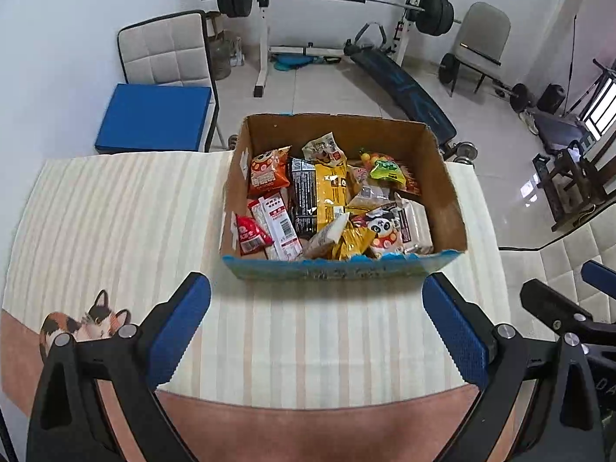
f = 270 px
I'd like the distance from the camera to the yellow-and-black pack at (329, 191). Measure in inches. Approx. 15.9 inches
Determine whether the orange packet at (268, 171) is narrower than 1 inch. No
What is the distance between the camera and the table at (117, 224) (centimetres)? Approx. 38.1 centimetres
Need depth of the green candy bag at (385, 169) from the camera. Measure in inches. Approx. 15.8 inches
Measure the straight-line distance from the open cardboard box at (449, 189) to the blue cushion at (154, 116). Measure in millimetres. Approx. 994 millimetres
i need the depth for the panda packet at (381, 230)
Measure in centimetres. Approx. 36.6 centimetres
